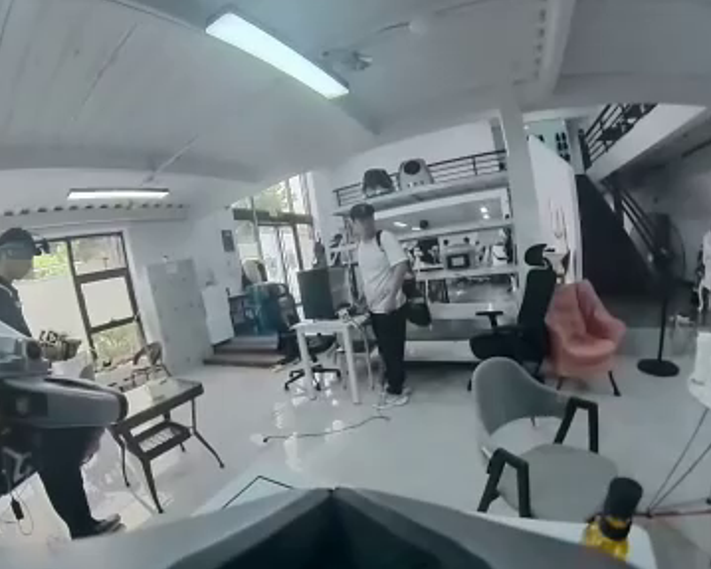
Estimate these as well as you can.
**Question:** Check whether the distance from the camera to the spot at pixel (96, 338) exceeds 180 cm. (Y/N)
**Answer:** Y

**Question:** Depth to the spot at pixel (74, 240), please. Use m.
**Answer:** about 3.512 m

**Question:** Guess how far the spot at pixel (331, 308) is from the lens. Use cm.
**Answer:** about 257.8 cm

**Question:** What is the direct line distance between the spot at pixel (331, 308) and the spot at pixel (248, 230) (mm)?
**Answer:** about 4002 mm

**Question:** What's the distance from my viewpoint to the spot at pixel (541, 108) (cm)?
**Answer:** about 277.1 cm

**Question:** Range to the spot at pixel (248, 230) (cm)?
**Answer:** about 582.7 cm

